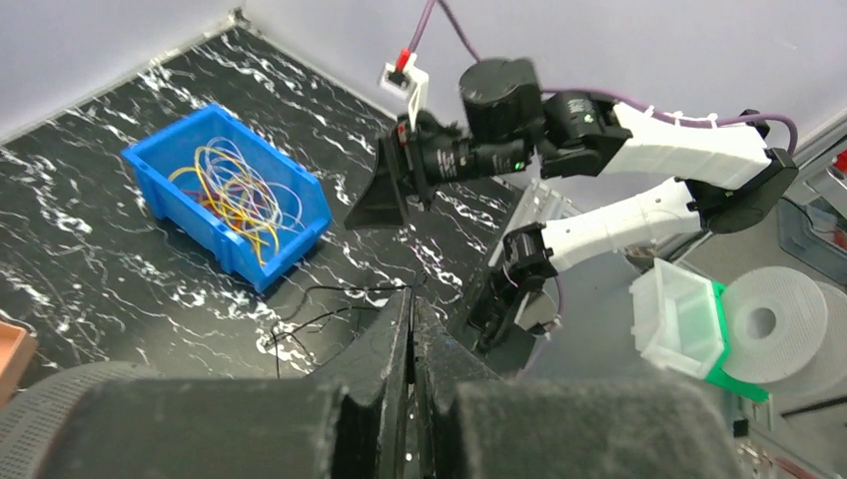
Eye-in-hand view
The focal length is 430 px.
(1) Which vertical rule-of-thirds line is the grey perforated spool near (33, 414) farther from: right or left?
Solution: right
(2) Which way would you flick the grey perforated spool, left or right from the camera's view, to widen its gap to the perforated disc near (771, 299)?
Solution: left
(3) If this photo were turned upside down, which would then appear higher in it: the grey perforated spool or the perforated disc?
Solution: the grey perforated spool
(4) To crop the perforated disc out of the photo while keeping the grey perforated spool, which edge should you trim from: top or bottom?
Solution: top
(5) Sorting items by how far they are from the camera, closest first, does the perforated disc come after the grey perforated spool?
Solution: yes
